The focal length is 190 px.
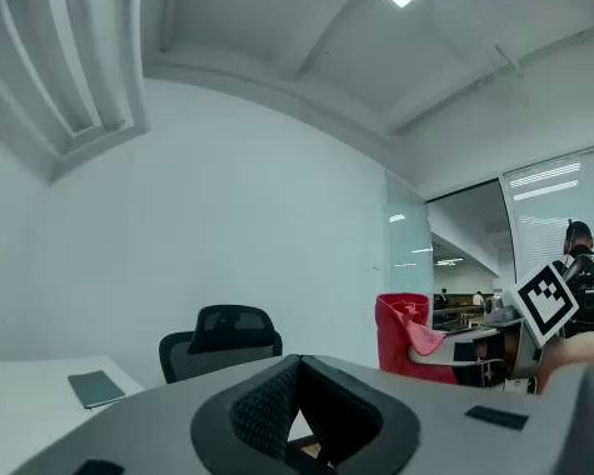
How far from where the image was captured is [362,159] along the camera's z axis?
5.776 ft

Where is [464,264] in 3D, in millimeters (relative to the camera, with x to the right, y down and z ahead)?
(4226, 551, 3796)

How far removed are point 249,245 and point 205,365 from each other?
26.42 inches

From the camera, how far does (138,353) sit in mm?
664

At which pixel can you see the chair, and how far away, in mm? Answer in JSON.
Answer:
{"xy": [219, 334], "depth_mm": 625}

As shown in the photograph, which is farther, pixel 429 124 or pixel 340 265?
pixel 429 124

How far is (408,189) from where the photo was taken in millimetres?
1991

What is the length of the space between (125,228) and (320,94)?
2030 mm

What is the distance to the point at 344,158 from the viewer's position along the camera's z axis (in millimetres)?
1641

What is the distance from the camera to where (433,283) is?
1.833 m

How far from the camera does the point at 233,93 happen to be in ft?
4.181

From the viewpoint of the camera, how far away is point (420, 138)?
2122 mm

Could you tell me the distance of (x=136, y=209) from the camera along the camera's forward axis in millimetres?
839

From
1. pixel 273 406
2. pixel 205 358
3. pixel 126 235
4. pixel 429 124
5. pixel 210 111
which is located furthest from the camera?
pixel 429 124

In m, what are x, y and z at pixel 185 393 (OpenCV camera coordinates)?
(-0.046, 0.061, 0.054)

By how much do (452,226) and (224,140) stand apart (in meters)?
3.697

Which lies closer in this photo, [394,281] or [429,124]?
[394,281]

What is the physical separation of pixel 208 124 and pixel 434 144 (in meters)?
2.487
